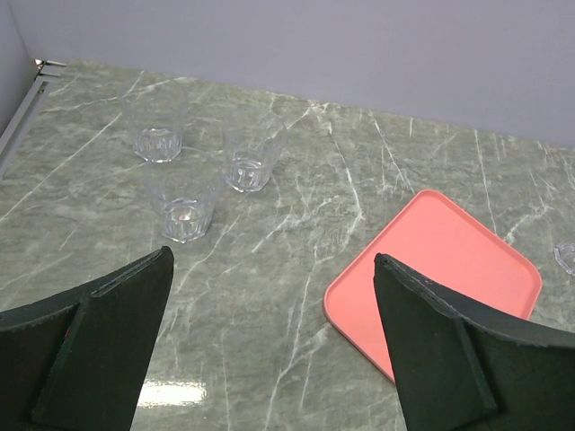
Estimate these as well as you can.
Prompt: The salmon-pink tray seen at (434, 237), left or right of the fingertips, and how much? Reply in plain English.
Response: 0.225 meters right to line up with the salmon-pink tray.

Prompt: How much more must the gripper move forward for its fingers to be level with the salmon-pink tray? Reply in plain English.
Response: Roughly 0.234 meters.

